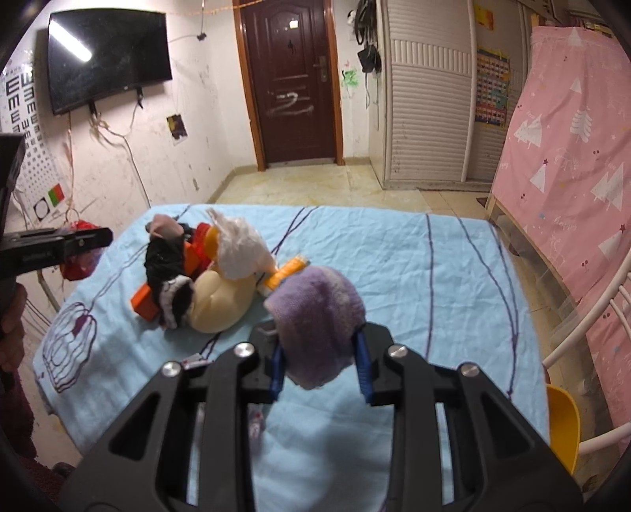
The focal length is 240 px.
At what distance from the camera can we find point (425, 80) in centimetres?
132.4

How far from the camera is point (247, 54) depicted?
166.8 centimetres

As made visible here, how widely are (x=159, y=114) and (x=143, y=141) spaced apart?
253mm

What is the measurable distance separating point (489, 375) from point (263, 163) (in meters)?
2.564

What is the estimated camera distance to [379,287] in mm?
216

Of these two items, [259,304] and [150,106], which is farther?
[150,106]

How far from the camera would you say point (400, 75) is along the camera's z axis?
1.321 meters

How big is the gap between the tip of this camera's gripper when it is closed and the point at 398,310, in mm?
94

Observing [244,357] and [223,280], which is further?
[223,280]

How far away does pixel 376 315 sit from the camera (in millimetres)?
194

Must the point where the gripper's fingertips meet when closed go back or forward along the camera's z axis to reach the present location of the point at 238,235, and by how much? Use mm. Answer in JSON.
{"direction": "forward", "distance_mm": 63}

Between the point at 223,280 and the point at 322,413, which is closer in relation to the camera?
the point at 322,413

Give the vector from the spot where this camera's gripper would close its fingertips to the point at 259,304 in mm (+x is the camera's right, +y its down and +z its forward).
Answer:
(-55, 14, 81)

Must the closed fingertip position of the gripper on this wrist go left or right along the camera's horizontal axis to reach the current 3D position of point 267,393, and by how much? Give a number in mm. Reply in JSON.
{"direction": "left", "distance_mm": 18}

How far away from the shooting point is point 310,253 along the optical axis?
0.259 m

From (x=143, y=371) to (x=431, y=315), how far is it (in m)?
0.257

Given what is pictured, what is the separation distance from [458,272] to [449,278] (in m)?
0.013

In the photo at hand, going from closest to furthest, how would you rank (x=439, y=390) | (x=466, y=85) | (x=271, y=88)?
(x=439, y=390)
(x=466, y=85)
(x=271, y=88)

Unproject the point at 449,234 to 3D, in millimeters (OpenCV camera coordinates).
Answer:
(155, -17, 261)

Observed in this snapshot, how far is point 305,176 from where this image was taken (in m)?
2.240

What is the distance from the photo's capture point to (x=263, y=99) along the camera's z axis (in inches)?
79.25

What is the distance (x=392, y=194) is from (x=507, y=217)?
0.930 m

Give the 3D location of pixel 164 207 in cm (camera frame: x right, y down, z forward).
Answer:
(-28.9, -7.6, 38.2)

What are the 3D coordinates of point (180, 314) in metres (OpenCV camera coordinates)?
(-0.117, 0.056, 0.176)

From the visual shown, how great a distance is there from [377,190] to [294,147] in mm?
1023

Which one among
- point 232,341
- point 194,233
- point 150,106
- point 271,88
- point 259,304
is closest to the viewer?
point 232,341

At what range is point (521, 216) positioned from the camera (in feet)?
3.376
